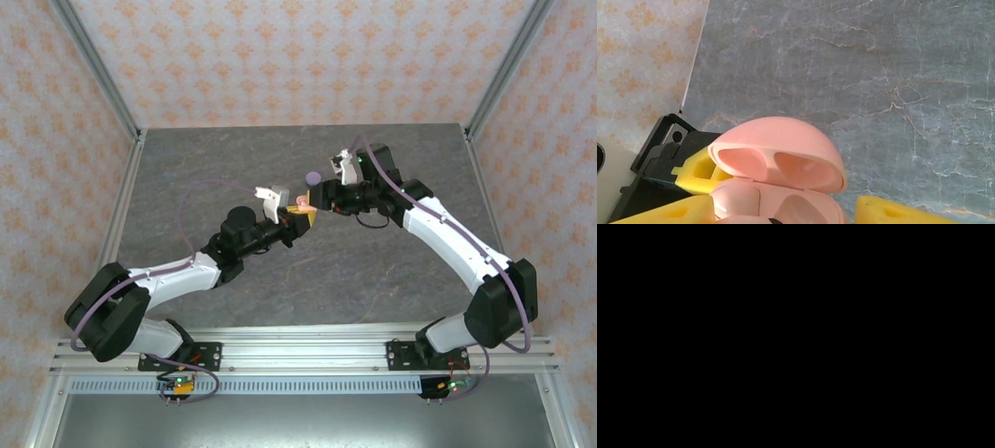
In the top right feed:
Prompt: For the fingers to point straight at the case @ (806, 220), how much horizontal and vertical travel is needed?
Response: Translate 0.6 cm right and 0.7 cm down.

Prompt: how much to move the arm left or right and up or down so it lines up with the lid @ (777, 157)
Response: Needs 0.3 cm left and 0.9 cm up to point at the lid @ (777, 157).

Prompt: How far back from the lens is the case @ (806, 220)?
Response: 9.9 cm.

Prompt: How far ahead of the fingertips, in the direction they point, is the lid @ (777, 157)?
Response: 1.2 cm along the approach axis.

